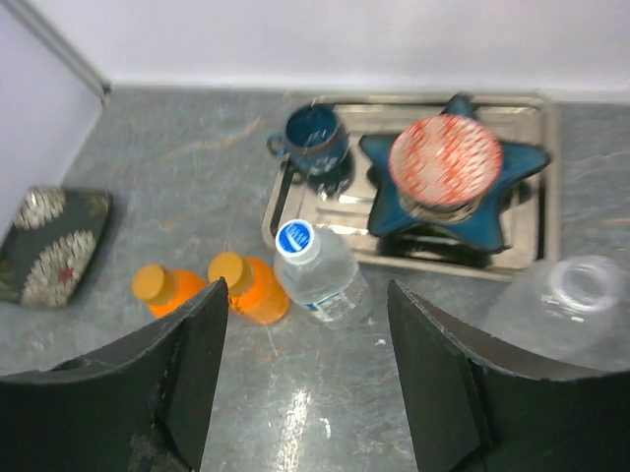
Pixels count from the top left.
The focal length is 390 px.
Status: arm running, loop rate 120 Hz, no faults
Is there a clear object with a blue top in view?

Yes, there is.

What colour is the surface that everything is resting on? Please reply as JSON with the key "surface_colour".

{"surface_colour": "grey"}

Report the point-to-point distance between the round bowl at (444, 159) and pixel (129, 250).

approximately 46.1 cm

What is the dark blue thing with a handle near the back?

It is a mug.

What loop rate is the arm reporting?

The arm is reporting a loop rate of 120 Hz.

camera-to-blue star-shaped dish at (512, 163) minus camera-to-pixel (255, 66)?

approximately -20.0 cm

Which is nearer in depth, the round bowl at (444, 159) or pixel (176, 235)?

the round bowl at (444, 159)

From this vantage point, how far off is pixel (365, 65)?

approximately 56.6 cm

